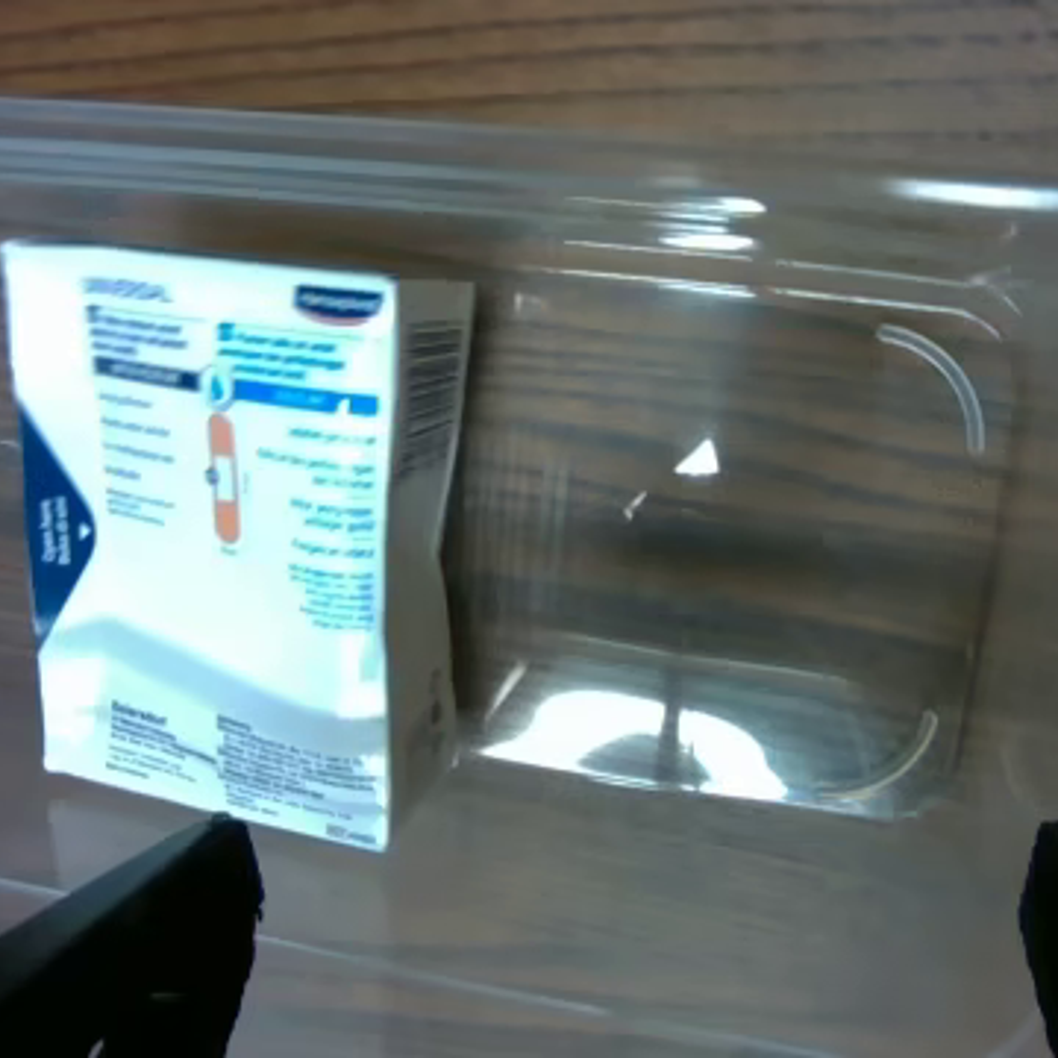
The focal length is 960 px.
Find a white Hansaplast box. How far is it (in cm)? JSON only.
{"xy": [239, 392], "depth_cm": 16.5}
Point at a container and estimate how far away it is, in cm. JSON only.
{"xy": [924, 439], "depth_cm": 19.0}
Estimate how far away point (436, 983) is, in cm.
23.7
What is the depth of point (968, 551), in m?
0.192
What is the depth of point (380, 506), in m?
0.165
